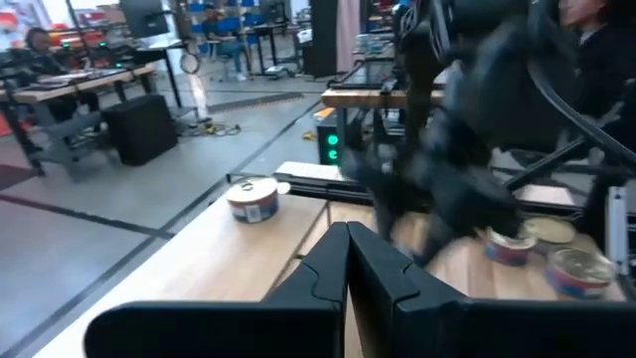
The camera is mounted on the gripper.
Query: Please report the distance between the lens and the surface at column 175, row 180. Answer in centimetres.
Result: 288.5 centimetres.
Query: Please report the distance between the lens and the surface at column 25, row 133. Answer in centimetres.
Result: 295.0 centimetres.
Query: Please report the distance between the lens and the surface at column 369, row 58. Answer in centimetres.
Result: 249.9 centimetres.
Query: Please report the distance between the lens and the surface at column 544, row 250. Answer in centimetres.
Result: 59.2 centimetres.
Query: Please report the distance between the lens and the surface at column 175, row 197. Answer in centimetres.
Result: 261.2 centimetres.
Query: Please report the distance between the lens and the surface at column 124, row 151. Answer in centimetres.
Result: 320.6 centimetres.
